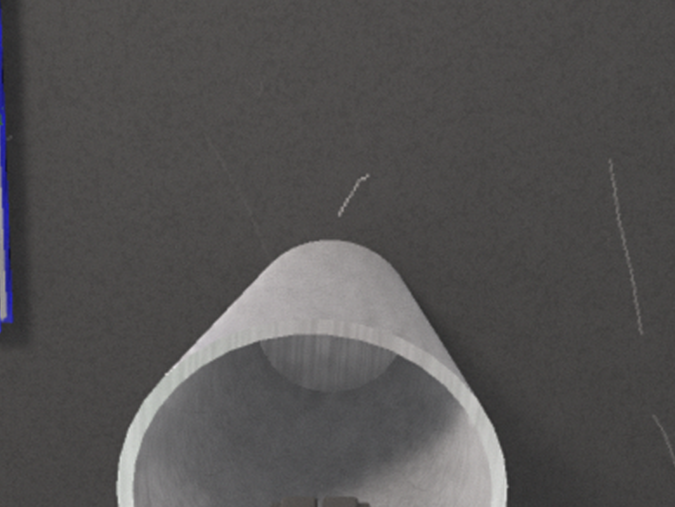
Measured point to point, the cup at [314, 436] and point [389, 111] are 4 inches apart.
In camera coordinates, the cup at [314, 436] has a depth of 10 inches.
From where the picture was taken, point [493, 217] is about 10 inches away.
Measured from the camera, point [389, 111] is 10 inches away.
Seen from the camera, point [321, 51] lies at a depth of 10 inches.
